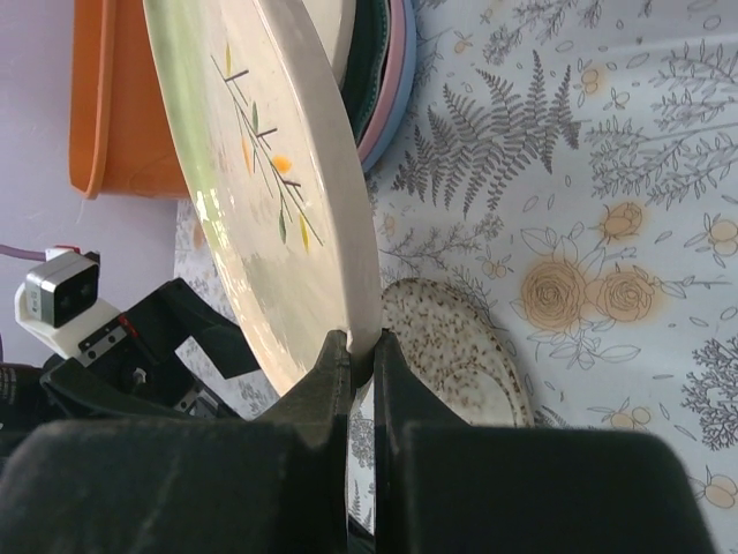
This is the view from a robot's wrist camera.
depth from camera for the spot at pixel <121, 403>
Answer in a sentence. Answer: From where the picture was taken, the spot at pixel <121, 403> is about 0.293 metres away.
Tell me the distance from the camera to the spot at pixel <609, 358>. Answer in a sentence. Answer: The distance from the camera to the spot at pixel <609, 358> is 0.242 metres.
In this picture, how far from the camera is the spot at pixel <302, 54>? Answer in a sentence. Answer: The spot at pixel <302, 54> is at a depth of 0.098 metres.
